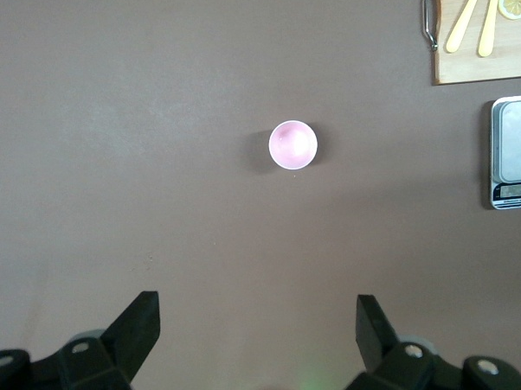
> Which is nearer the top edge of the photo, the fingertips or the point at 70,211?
The point at 70,211.
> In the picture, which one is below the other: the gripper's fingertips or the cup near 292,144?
The gripper's fingertips.
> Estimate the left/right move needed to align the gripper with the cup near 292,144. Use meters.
0.033 to the right
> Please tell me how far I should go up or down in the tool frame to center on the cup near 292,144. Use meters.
0.097 up
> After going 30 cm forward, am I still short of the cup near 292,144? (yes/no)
Yes.
